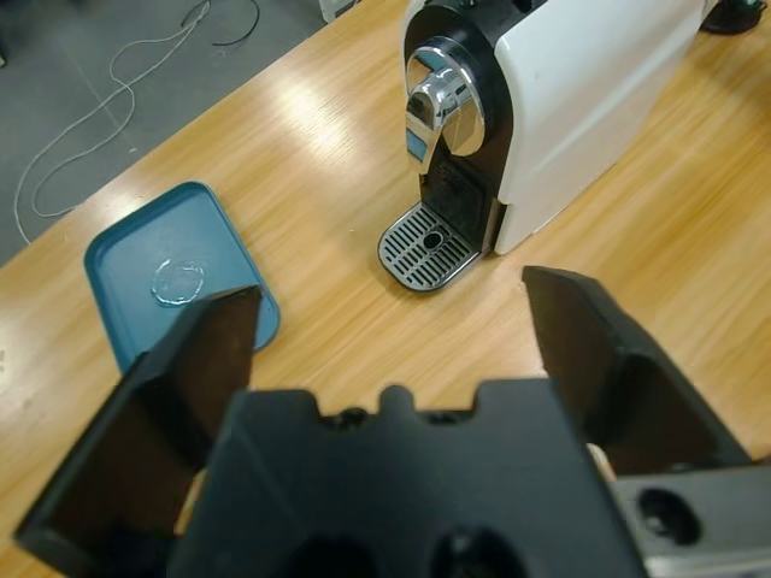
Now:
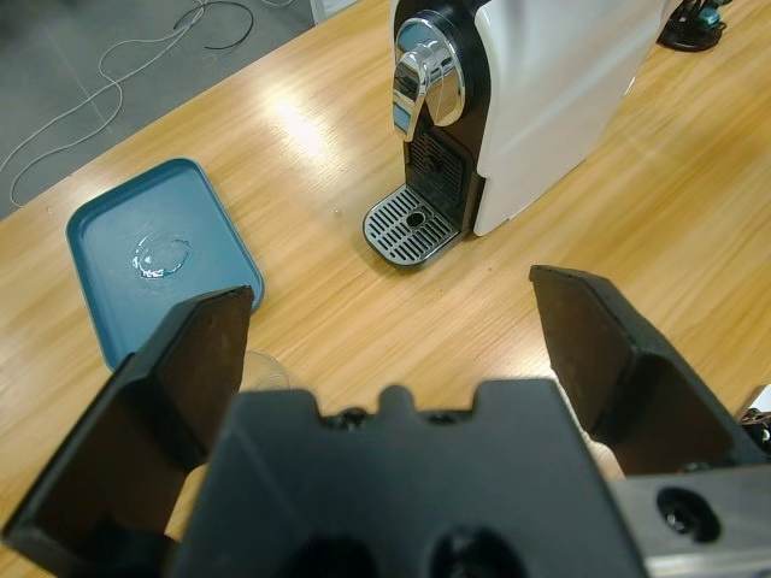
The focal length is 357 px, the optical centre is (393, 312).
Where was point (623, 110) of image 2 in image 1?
[656, 104]
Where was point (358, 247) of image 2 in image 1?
[374, 269]
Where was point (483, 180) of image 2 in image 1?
[505, 206]
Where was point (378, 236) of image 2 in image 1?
[394, 260]
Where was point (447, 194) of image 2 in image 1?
[465, 216]
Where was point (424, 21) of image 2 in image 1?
[436, 49]
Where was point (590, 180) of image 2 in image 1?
[622, 185]
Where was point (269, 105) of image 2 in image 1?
[279, 118]
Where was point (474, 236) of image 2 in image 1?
[494, 255]
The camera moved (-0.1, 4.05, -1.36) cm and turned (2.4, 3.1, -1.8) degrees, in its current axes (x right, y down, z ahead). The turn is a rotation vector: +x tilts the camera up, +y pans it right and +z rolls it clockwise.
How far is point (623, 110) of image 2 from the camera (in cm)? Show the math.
Same point in image 1: (656, 104)
Lens distortion: small
Without the rotation = (656, 104) rotated by (-2.4, -3.1, 1.8) degrees = (628, 138)
Parallax in y = 138 - 110 = 28 px
Pixels from centre = 138 - 312 = -174 px
Depth = (focal length * move down - pixels from centre * move ahead) / parallax = (357 * 4.05 - (-174) * (-1.36)) / 28 = (1445.85 - 236.64) / 28 = 1209.21 / 28 = 43.2 cm
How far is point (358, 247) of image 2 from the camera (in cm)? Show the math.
Same point in image 1: (374, 269)
Lens distortion: small
Without the rotation = (374, 269) rotated by (-2.4, -3.1, 1.8) degrees = (356, 283)
Parallax in y = 283 - 247 = 36 px
Pixels from centre = 283 - 312 = -29 px
Depth = (focal length * move down - pixels from centre * move ahead) / parallax = (357 * 4.05 - (-29) * (-1.36)) / 36 = (1445.85 - 39.44) / 36 = 1406.41 / 36 = 39.1 cm
